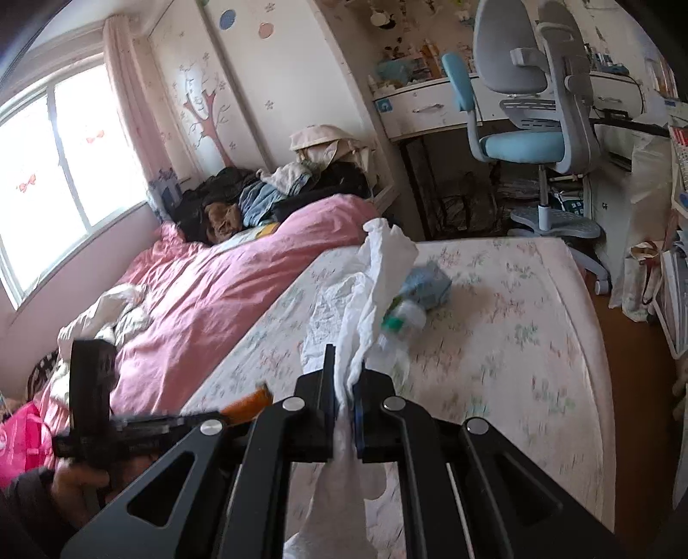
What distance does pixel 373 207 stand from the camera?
30.01 inches

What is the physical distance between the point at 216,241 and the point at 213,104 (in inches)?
33.94

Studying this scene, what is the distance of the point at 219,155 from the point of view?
4.461 ft

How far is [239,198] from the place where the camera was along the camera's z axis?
1093 millimetres

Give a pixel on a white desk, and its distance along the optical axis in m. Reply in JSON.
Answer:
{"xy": [430, 107], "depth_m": 0.810}

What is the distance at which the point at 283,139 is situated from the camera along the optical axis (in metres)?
1.158

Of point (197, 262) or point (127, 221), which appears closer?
point (197, 262)

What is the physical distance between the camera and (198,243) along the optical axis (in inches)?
45.38

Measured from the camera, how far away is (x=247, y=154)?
4.183 feet

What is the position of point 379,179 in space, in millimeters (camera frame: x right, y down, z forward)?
(146, -452, 1028)

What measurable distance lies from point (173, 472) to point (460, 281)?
0.369m

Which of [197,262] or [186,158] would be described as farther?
[186,158]

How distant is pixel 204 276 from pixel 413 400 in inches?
25.39

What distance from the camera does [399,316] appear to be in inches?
10.43

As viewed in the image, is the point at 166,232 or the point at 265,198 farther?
the point at 166,232

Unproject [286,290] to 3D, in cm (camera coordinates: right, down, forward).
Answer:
(-11.0, 0.2, 50.3)

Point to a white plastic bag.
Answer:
(373,284)

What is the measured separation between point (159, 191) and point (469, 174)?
70.19 inches

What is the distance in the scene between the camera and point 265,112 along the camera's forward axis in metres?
1.089
